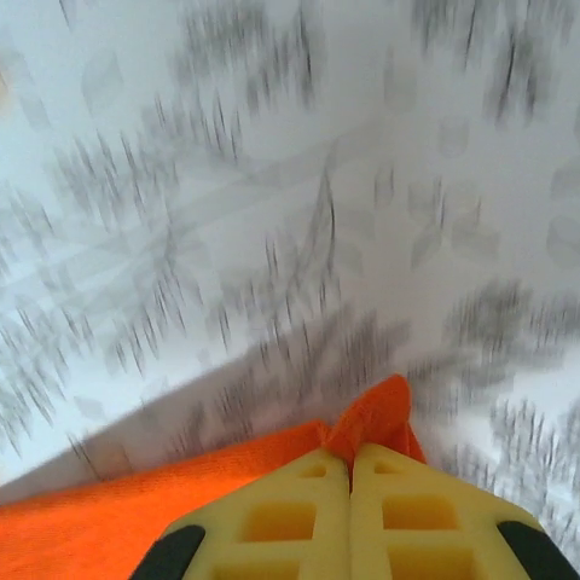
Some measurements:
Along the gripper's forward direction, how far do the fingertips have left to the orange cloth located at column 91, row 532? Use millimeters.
13 millimeters
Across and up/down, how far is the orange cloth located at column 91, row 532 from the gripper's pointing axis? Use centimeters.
6.6 centimeters to the left, then 3.5 centimeters down
